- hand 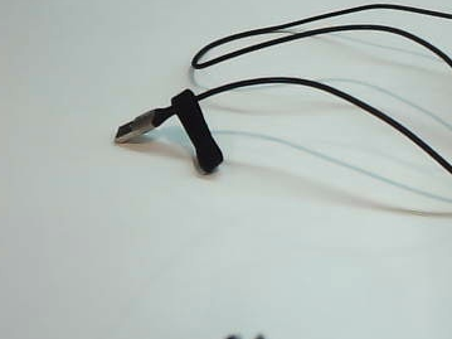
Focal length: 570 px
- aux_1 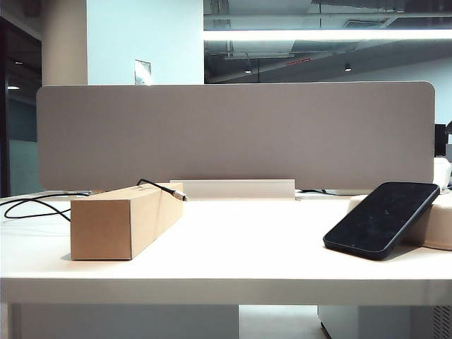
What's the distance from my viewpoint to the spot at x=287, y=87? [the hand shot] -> about 0.398 m
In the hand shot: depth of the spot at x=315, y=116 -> about 0.371 m
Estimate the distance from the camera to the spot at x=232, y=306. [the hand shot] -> about 0.259 m
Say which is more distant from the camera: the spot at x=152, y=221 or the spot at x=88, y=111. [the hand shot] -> the spot at x=88, y=111
